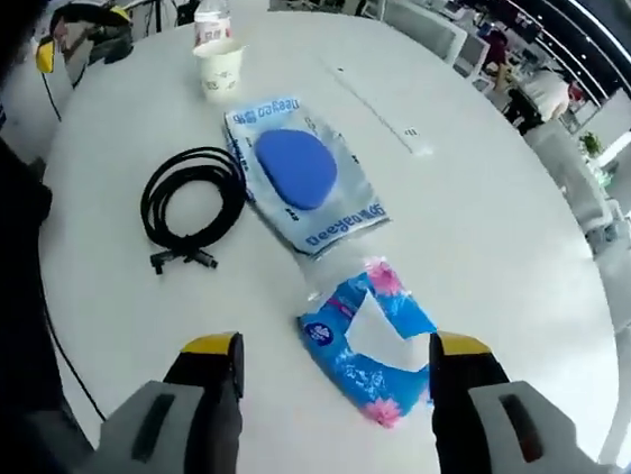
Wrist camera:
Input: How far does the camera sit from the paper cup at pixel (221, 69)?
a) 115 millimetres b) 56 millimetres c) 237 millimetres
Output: c)
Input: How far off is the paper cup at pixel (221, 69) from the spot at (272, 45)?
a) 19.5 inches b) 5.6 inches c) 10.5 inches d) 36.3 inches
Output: c)
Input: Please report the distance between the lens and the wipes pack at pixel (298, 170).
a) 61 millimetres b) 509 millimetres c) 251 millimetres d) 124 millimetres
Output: c)
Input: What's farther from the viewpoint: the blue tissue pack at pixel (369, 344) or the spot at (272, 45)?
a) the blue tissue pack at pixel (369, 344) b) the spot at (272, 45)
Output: b)
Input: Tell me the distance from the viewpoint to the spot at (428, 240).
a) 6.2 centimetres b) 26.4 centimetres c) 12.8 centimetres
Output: b)
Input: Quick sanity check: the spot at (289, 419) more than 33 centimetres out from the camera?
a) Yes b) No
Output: b)
